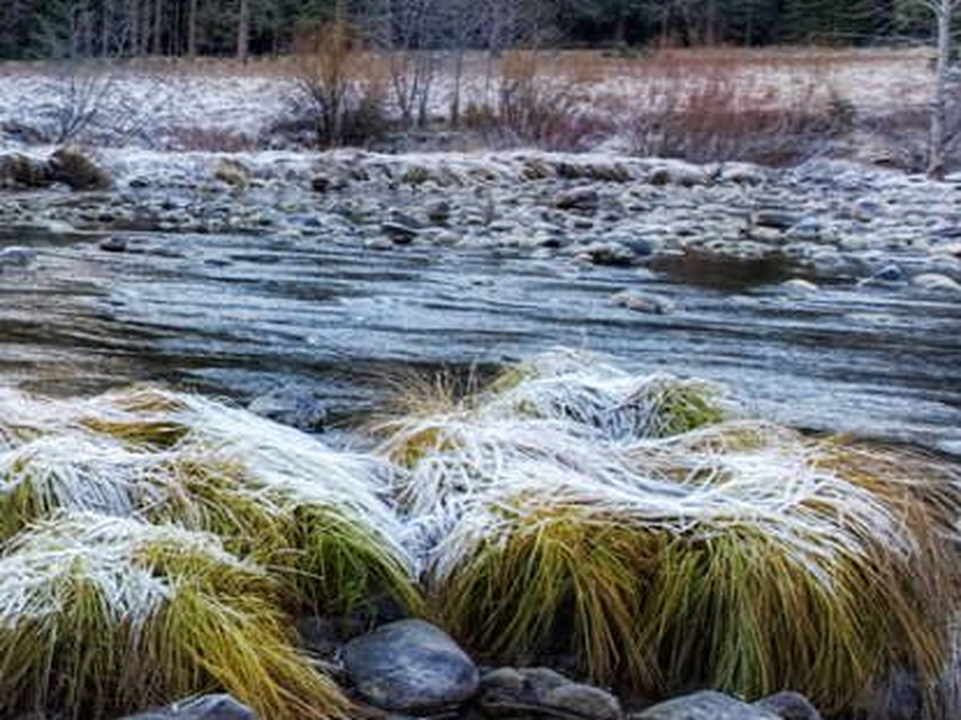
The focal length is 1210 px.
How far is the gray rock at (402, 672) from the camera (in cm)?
258.9
